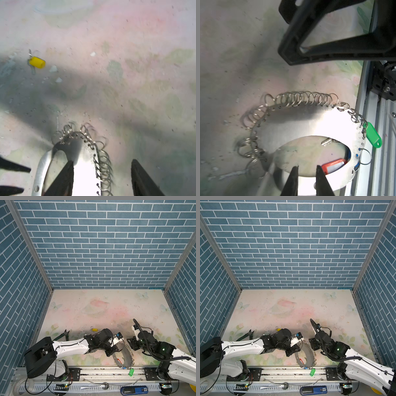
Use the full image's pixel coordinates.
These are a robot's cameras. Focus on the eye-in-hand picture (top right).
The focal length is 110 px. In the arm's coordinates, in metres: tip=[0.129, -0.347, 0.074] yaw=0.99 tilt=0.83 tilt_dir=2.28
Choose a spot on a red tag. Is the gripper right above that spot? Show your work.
Red tag: at (334, 165)
Going straight down, the gripper lands at: (291, 161)
Gap right in the picture ≈ 0.065 m
Gap up in the picture ≈ -0.009 m
Picture right, in the arm's axes = (cos(yaw), sin(yaw)) = (cos(0.99), sin(0.99)) = (0.549, 0.836)
Picture up, in the arm's axes = (-sin(yaw), cos(yaw)) = (-0.836, 0.549)
Move = gap right × picture right + gap up × picture up = 0.065 × (0.549, 0.836) + (-0.009) × (-0.836, 0.549) = (0.043, 0.049) m
Target = tip + move = (0.129, -0.347) + (0.043, 0.049) = (0.172, -0.298) m
Length of the move = √(0.043² + 0.049²) = 0.065 m
Lined up (within 0.02 m)? 0.065 ≥ 0.02, so no
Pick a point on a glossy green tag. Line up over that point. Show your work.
Glossy green tag: at (372, 135)
Going straight down, the gripper lands at: (291, 161)
Gap right in the picture ≈ 0.146 m
Gap up in the picture ≈ 0.033 m
Picture right, in the arm's axes = (cos(yaw), sin(yaw)) = (cos(0.99), sin(0.99)) = (0.549, 0.836)
Picture up, in the arm's axes = (-sin(yaw), cos(yaw)) = (-0.836, 0.549)
Move = gap right × picture right + gap up × picture up = 0.146 × (0.549, 0.836) + 0.033 × (-0.836, 0.549) = (0.053, 0.140) m
Target = tip + move = (0.129, -0.347) + (0.053, 0.140) = (0.182, -0.207) m
Length of the move = √(0.053² + 0.140²) = 0.150 m
Lined up already (within 0.02 m)? 0.150 ≥ 0.02, so no
